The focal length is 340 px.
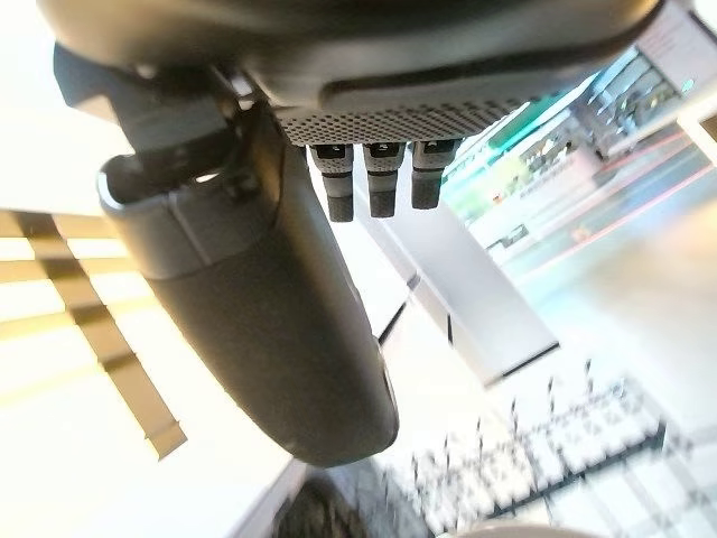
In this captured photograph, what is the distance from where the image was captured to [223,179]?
0.05 metres

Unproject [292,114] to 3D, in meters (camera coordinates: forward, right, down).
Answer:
(0.070, -0.013, -0.034)

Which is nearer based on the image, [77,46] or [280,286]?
[77,46]

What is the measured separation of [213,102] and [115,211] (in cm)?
2.3

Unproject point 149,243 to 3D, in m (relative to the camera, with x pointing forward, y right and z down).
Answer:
(0.056, -0.034, -0.006)

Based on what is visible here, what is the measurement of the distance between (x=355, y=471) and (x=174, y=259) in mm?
467

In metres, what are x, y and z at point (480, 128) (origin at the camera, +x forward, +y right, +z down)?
(0.082, 0.030, -0.037)

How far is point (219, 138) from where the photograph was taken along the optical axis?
0.164 feet

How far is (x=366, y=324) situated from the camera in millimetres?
92

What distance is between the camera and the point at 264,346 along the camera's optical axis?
0.239 feet

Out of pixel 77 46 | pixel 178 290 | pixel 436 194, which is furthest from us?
pixel 436 194

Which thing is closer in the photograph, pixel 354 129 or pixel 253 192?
pixel 253 192

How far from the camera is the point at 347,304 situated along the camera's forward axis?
0.08 metres

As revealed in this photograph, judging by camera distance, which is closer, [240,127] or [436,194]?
[240,127]

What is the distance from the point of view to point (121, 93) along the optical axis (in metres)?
0.05

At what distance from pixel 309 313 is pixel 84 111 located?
4.8cm

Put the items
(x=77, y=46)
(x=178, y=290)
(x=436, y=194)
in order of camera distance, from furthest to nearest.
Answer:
(x=436, y=194) → (x=178, y=290) → (x=77, y=46)

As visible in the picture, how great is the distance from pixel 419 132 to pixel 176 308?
0.241 ft

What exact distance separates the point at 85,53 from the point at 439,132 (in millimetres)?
73

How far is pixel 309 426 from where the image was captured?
94 mm

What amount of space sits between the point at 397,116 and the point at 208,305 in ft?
0.20

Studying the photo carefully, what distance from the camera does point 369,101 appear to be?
5.3 cm

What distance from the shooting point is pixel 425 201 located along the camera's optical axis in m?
0.18
